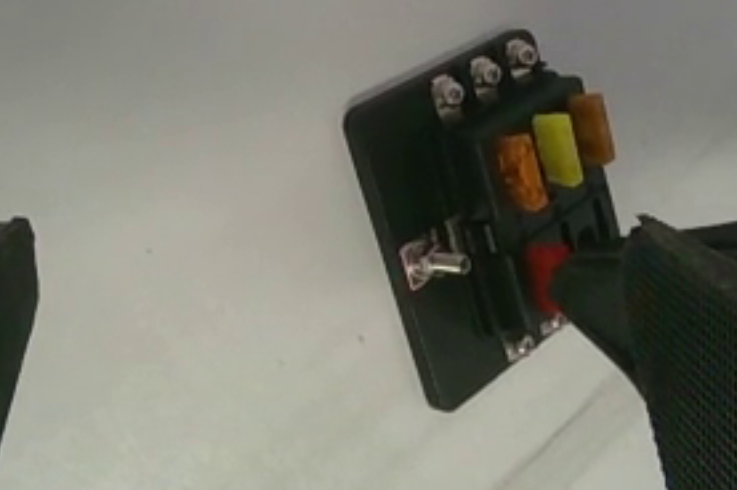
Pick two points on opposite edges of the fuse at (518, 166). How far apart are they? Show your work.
Physical size ≈ 2.0 cm
Edges: (511, 137), (530, 212)
Apparent size = √((530 − 511)² + (212 − 137)²) = 77 px
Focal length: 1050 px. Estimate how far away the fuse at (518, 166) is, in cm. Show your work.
Distance = focal length × physical size ÷ apparent size = 1050 × 2.0 ÷ 77 = 27.3 cm
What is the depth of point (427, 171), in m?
0.27
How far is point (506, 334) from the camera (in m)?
0.27
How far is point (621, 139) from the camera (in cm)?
32.7
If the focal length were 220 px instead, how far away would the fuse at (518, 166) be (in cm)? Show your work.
Distance = focal length × physical size ÷ apparent size = 220 × 2.0 ÷ 77 = 5.7 cm
